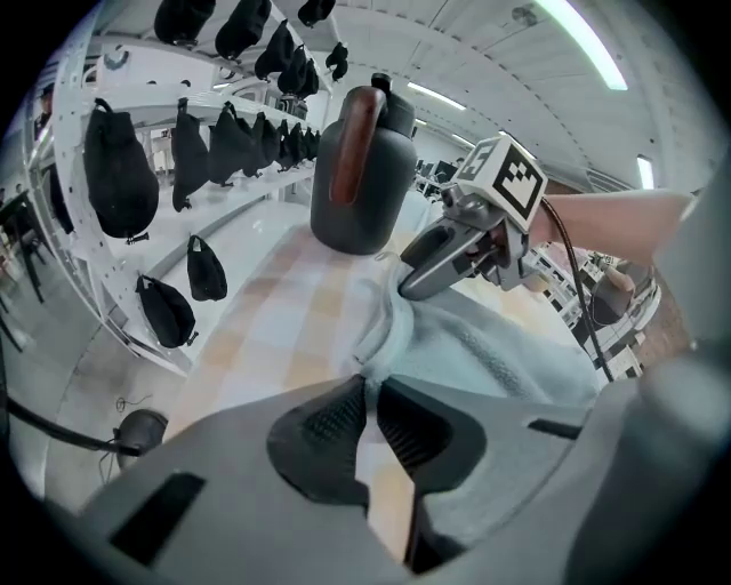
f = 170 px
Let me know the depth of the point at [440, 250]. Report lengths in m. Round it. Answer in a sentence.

The camera sees the point at [440, 250] at a depth of 0.17 m.

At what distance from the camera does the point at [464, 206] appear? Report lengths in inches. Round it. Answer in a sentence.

The camera sees the point at [464, 206] at a depth of 6 in.

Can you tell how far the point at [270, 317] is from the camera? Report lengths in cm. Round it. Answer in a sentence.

From the lens, the point at [270, 317] is about 14 cm away.

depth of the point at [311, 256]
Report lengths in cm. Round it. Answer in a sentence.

The camera is separated from the point at [311, 256] by 22 cm.

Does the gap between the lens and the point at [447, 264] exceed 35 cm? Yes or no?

no

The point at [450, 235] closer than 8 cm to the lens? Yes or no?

no

